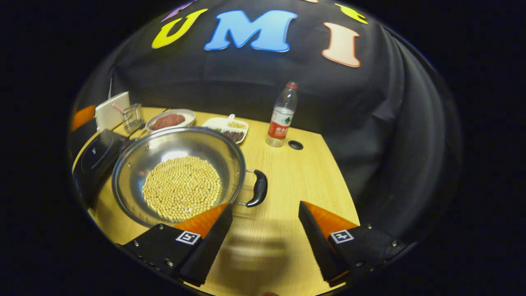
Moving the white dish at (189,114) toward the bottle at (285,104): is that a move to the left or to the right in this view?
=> right
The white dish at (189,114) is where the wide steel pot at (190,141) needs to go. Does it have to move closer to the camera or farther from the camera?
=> farther
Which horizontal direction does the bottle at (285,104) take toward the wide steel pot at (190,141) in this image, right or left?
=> left
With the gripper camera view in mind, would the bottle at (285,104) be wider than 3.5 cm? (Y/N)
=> Y
